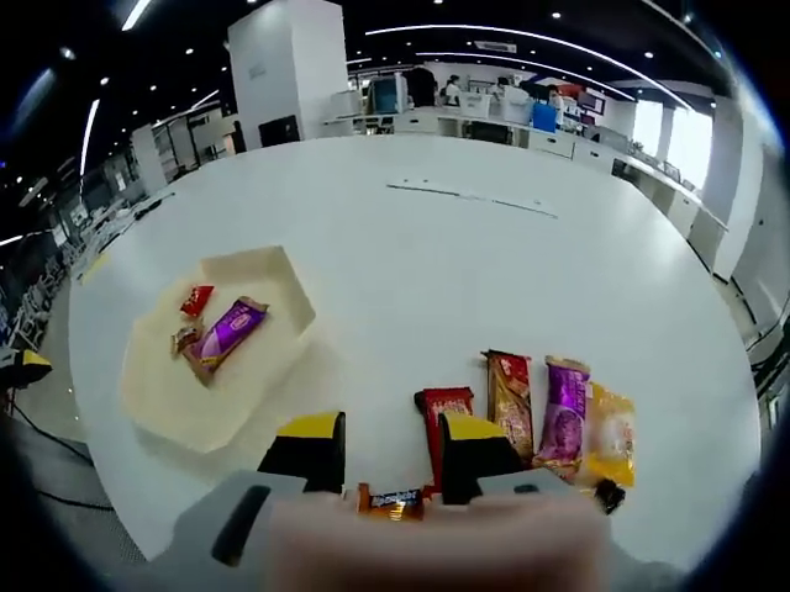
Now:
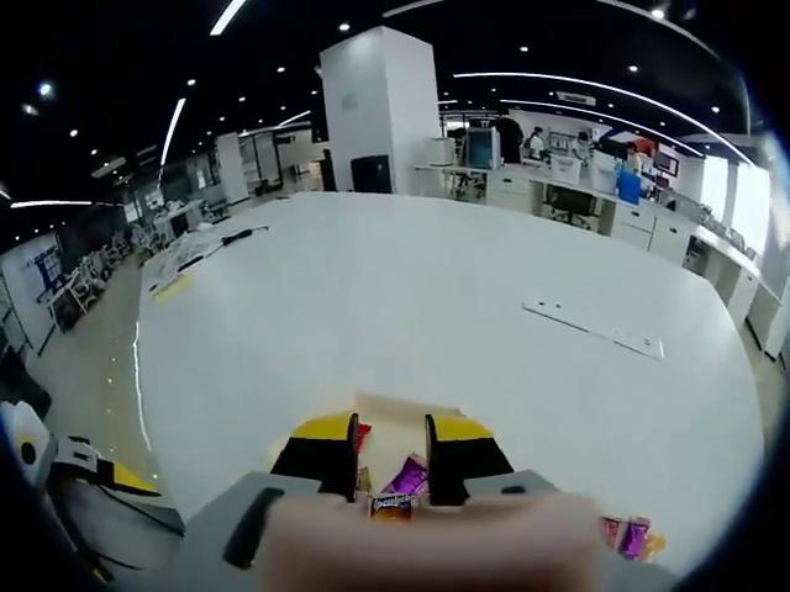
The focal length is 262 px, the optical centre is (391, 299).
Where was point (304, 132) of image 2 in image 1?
[217, 111]
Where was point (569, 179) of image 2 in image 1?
[479, 113]
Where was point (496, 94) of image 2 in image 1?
[412, 48]
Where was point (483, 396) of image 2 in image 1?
[326, 247]
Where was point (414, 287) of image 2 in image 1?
[284, 193]
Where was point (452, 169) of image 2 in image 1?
[359, 118]
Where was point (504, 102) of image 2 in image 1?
[420, 56]
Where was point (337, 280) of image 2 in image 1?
[221, 207]
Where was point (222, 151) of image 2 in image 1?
[138, 146]
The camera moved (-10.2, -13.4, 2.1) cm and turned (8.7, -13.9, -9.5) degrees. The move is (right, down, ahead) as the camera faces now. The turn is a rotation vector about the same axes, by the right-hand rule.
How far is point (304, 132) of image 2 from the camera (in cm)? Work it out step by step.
In image 1: (217, 111)
Lens distortion: too large to triangulate
Depth by eye ≈ 555.9 cm
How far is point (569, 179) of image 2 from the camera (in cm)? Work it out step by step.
In image 1: (479, 113)
Lens distortion: too large to triangulate
Depth by eye ≈ 159.5 cm
